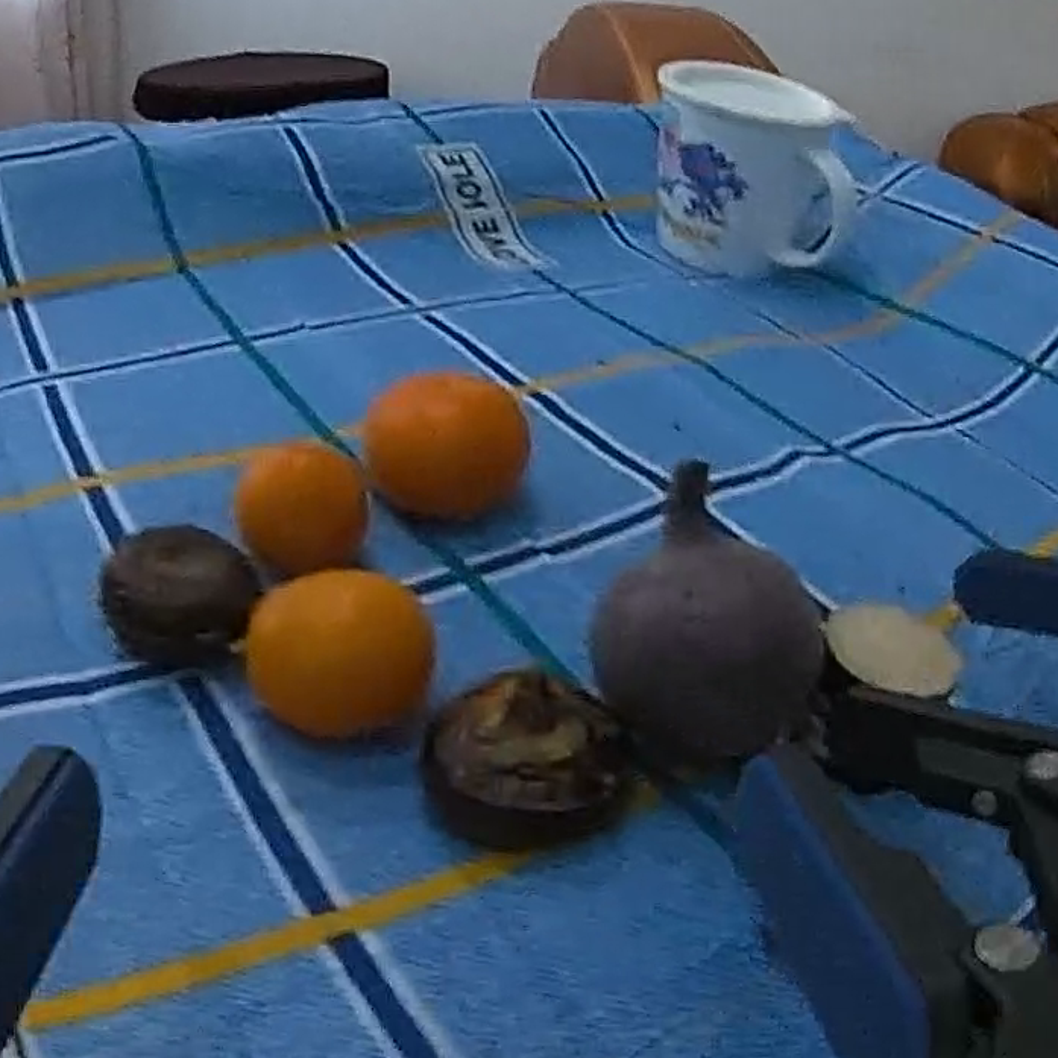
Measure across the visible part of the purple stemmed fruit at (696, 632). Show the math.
Actual span: about 4.6 cm
Endpoints: (609, 706), (782, 560)
Span in the image = sqrt((782 - 609)^2 + (706 - 560)^2) = 226 px
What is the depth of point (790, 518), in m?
0.263
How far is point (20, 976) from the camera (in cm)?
8.4
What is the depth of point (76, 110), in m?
2.100
